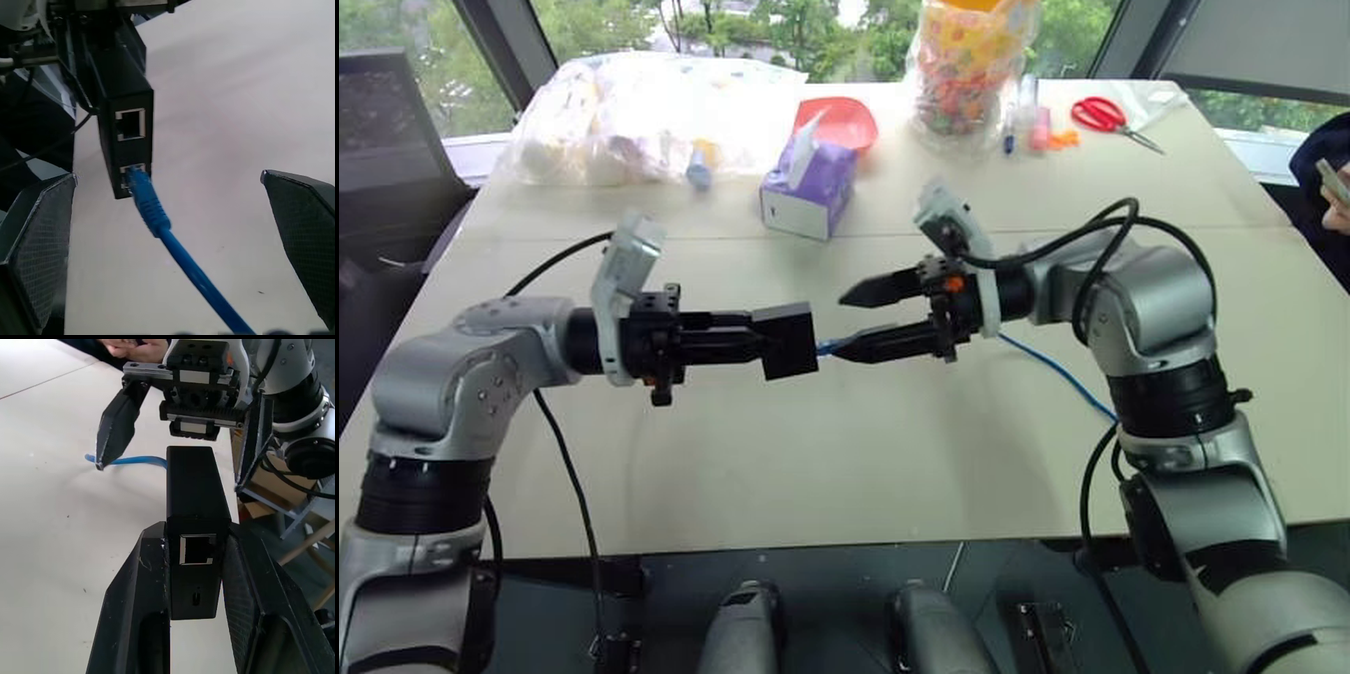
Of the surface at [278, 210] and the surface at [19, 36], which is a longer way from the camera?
the surface at [19, 36]
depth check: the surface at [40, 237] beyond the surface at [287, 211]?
no
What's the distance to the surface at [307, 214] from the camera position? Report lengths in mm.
78 mm
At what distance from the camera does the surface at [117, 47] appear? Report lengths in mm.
121 mm
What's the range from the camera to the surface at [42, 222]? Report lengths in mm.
68 mm
